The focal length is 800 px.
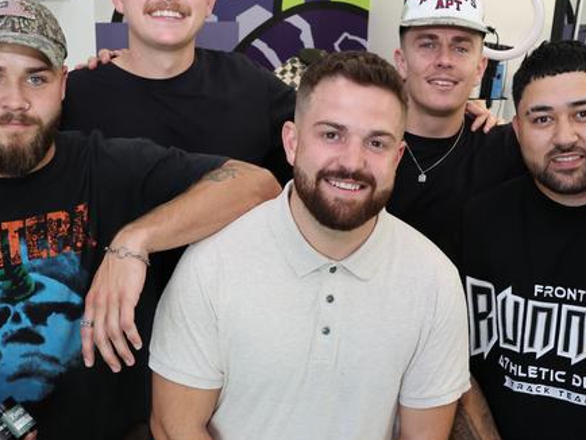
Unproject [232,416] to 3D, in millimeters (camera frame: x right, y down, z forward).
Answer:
(-117, 382, 1549)

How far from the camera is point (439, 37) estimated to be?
7.17 feet

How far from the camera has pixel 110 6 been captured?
5.48 metres

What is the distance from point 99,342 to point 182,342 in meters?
0.15

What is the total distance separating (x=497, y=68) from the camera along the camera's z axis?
4.51m

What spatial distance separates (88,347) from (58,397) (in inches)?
12.3

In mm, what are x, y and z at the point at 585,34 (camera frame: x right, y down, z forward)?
(1468, -932, 4051)

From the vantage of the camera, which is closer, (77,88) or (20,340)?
(20,340)

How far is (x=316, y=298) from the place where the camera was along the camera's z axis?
1493 mm

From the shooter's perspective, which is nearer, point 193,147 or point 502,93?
point 193,147

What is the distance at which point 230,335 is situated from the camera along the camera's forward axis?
1.48 m

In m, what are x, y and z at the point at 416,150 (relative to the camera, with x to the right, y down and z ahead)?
(0.33, -0.18, 2.13)

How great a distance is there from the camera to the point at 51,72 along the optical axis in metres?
1.70

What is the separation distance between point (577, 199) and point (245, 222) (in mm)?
726

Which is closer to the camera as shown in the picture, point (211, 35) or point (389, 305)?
point (389, 305)

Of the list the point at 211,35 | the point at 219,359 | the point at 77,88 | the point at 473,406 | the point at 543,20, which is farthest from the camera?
the point at 211,35

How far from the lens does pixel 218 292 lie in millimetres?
1473

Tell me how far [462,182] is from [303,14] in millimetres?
4338

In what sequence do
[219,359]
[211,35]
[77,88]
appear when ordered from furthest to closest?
[211,35]
[77,88]
[219,359]

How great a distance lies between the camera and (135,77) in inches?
83.2

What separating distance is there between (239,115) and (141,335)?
67 cm

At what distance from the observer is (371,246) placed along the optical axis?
5.03 feet

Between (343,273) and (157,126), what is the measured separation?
794 millimetres
